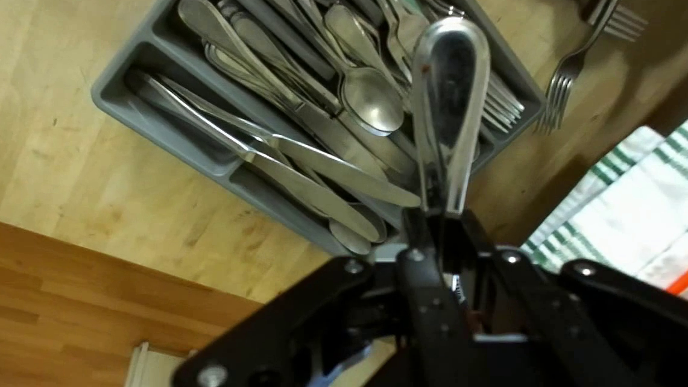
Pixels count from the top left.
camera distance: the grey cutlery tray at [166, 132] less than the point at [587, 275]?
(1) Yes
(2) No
(2) No
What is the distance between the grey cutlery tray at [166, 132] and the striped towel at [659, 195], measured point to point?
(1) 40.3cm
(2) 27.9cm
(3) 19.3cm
(1) 40.3cm
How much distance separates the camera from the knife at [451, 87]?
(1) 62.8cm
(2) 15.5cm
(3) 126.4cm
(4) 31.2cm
(2) 15.5cm
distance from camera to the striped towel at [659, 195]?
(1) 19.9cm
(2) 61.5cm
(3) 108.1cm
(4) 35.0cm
(4) 35.0cm
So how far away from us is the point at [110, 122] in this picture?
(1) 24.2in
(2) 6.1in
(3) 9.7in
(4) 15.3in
(4) 15.3in
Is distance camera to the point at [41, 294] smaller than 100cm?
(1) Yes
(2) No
(2) No
